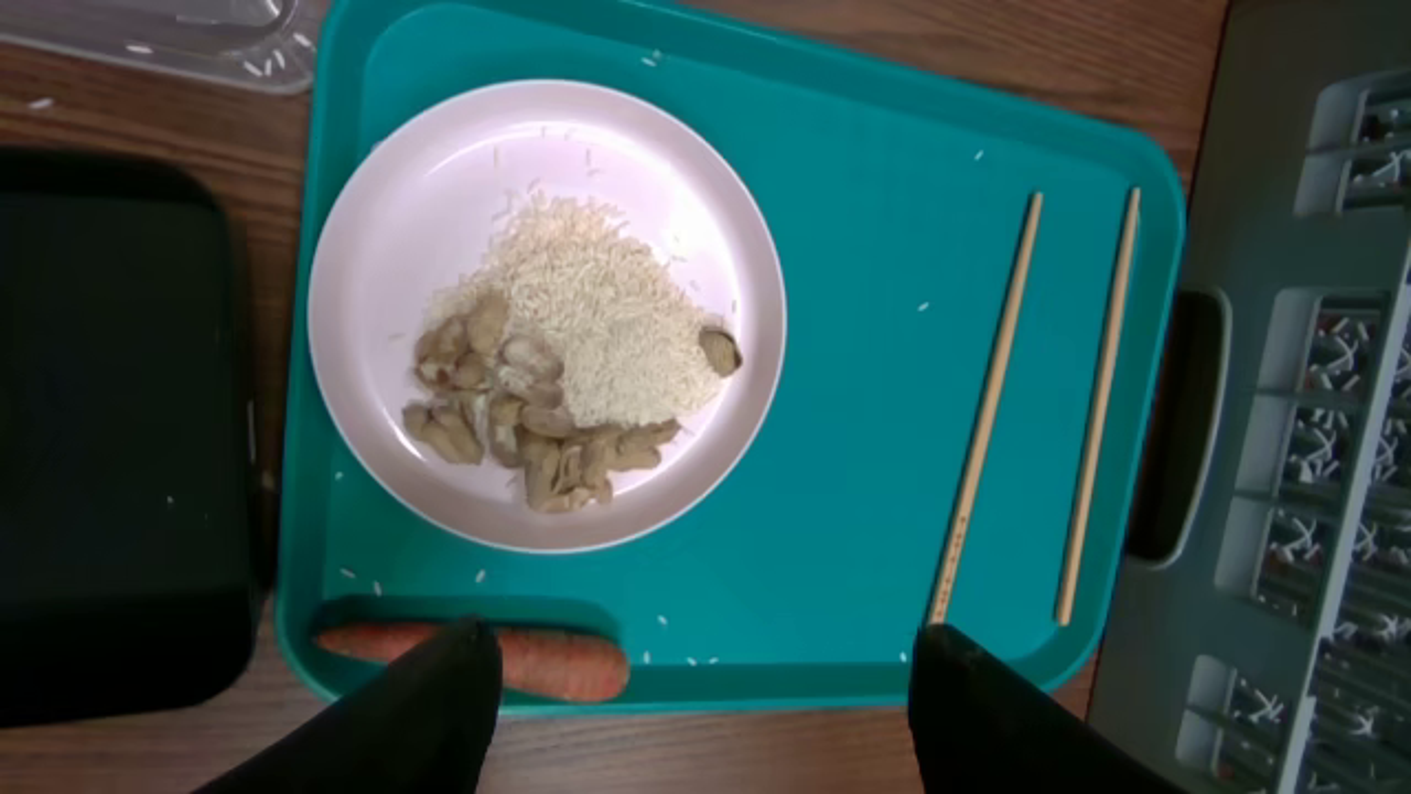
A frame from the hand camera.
[INFO] the white plate real width: 0.185 m.
[INFO] the carrot at (565, 664) vs the tray at (761, 603) nearer camera: The carrot.
